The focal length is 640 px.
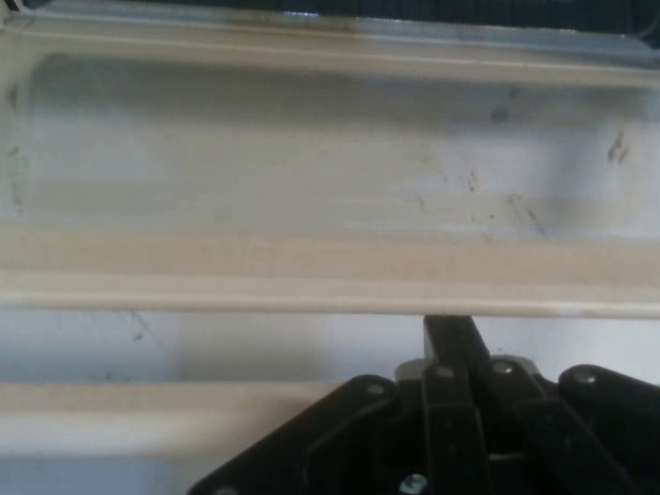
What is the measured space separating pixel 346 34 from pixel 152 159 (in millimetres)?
142

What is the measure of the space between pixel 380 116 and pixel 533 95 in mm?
102

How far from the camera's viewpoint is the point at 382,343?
37.4 centimetres

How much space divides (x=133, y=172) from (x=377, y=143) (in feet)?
0.480

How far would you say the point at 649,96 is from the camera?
1.393 feet

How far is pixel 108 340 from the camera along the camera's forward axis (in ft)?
1.138

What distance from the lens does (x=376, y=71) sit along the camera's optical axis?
1.344ft

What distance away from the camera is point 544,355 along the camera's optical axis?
378mm

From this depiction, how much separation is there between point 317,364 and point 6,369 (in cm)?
16.2

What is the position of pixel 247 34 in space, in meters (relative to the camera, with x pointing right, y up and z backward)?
(-0.051, 0.131, -0.397)

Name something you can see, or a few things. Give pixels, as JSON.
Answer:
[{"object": "handle", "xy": [154, 415]}]

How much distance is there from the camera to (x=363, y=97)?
40.5 centimetres

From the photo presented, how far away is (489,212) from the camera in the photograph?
39.0cm

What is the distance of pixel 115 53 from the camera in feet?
1.298

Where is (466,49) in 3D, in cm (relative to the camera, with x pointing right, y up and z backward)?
(8.7, 12.6, -40.9)
